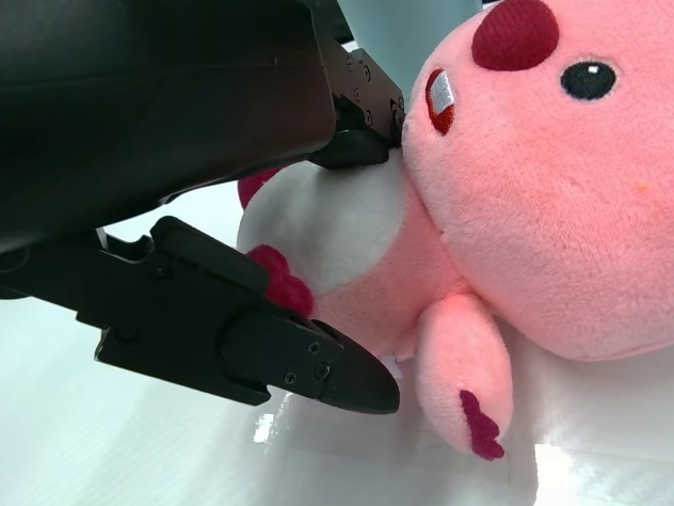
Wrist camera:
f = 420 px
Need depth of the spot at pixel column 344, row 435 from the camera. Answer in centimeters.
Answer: 15.6 centimeters from the camera.
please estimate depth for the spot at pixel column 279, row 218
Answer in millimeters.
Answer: I'd estimate 135 millimeters.
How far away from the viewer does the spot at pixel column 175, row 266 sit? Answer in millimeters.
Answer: Looks like 84 millimeters.
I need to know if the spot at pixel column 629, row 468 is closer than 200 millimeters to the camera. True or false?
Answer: true
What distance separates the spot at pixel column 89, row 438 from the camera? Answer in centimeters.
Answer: The spot at pixel column 89, row 438 sits about 20.9 centimeters away.
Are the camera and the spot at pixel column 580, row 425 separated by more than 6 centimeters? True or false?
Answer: true
